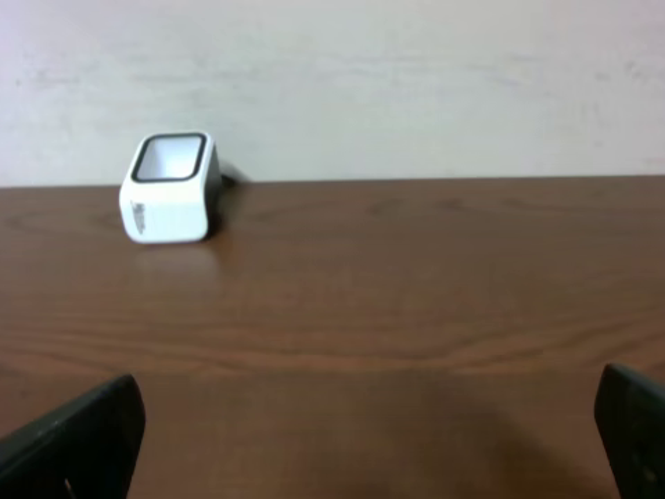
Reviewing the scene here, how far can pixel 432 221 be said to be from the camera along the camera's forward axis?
49.9 centimetres

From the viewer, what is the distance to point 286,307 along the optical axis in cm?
38.7

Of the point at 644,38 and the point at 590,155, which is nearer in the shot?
the point at 644,38

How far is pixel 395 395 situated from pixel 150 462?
0.153 meters

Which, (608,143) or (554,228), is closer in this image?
(554,228)

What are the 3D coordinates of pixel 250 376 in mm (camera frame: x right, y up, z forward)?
(-57, -89, 321)

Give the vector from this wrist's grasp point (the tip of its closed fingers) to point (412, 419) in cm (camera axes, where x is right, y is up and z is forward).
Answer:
(4.4, -7.2, 18.5)

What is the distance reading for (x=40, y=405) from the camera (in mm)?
313

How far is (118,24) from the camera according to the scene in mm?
536

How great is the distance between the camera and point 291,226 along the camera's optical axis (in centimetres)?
51.0

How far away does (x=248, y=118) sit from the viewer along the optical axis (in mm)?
579

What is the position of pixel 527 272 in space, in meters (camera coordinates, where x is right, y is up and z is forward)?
(0.180, -0.021, 0.404)

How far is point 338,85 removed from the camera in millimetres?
548

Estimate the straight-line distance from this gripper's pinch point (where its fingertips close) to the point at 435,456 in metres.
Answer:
0.190

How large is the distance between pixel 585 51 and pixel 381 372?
1.482 ft

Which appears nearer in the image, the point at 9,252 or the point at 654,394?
the point at 654,394

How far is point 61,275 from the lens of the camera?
45.3 centimetres

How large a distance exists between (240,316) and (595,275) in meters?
0.317

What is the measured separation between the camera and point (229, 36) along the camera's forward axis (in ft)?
1.744

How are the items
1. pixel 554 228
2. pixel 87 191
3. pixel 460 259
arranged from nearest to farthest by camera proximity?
pixel 460 259, pixel 554 228, pixel 87 191

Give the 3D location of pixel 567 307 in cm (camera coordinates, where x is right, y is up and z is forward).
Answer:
(19.4, -4.7, 35.8)

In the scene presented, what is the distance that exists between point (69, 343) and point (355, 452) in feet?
0.813

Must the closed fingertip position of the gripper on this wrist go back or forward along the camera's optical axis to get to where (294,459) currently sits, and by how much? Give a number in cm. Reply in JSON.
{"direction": "forward", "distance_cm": 16.8}

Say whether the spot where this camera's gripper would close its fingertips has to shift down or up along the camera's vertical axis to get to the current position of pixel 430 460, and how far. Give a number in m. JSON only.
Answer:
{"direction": "down", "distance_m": 0.087}

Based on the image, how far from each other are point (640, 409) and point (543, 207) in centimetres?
48.3

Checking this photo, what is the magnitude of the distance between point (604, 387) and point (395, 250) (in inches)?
14.33

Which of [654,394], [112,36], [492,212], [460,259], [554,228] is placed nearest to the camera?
[654,394]
